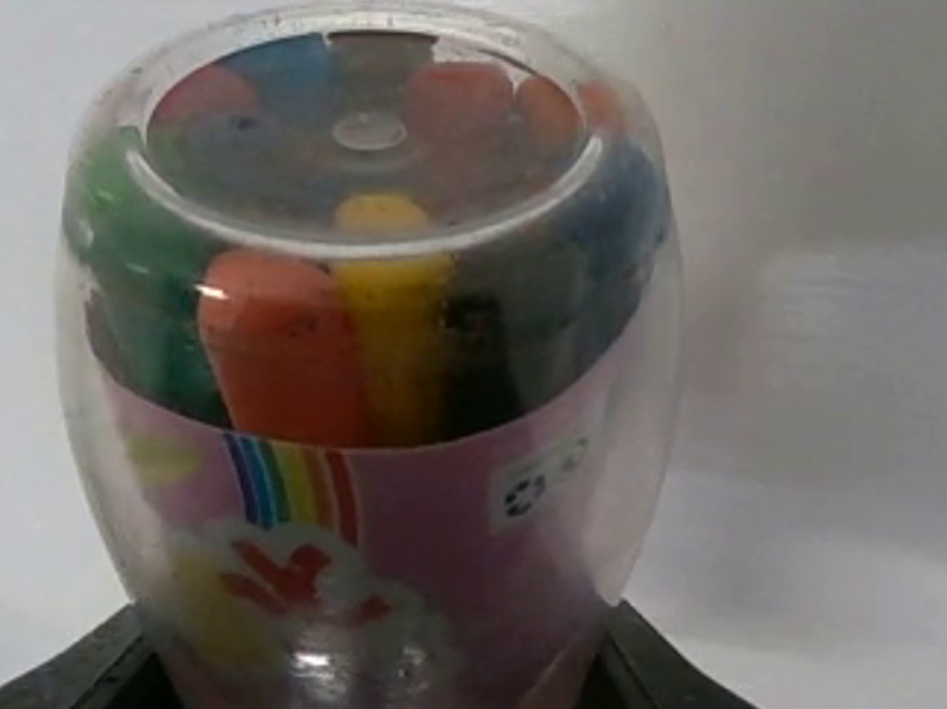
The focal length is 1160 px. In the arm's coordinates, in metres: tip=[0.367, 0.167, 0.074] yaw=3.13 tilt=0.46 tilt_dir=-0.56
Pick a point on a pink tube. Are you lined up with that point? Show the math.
Pink tube: at (365, 484)
Spot straight below the gripper: (388, 593)
Gap right in the image: about 0.015 m
Gap up in the image: about 0.047 m
Image right, in the arm's axes = (cos(yaw), sin(yaw)) = (cos(3.13), sin(3.13)) = (-1.000, 0.012)
Image up, in the arm's axes = (-sin(yaw), cos(yaw)) = (-0.012, -1.000)
Move = gap right * image right + gap up * image up = 0.015 * (-1.000, 0.012) + 0.047 * (-0.012, -1.000) = (-0.016, -0.047) m
Target = tip + move = (0.367, 0.167) + (-0.016, -0.047) = (0.351, 0.120) m
Distance to move = sqrt((-0.016)^2 + (-0.047)^2) = 0.050 m
Lined up (within 0.02 m)? 0.050 >= 0.02, so no
